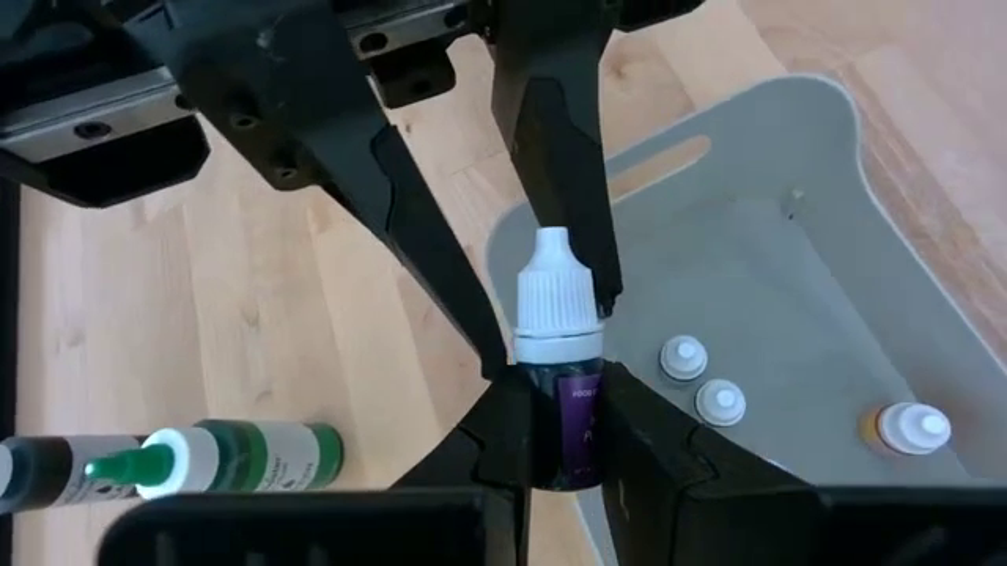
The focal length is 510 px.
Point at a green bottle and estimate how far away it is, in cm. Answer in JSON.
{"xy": [217, 455], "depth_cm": 19.7}
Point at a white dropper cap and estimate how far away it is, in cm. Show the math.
Location: (914, 425)
Edges: (914, 403), (914, 453)
Apparent size = 453 − 403 = 50 px
True size ≈ 1.7 cm
Depth = focal length × true size ÷ apparent size = 510 × 1.7 ÷ 50 = 17.3 cm
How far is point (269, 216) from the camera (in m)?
0.327
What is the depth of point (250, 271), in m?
0.321
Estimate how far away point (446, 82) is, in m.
0.142
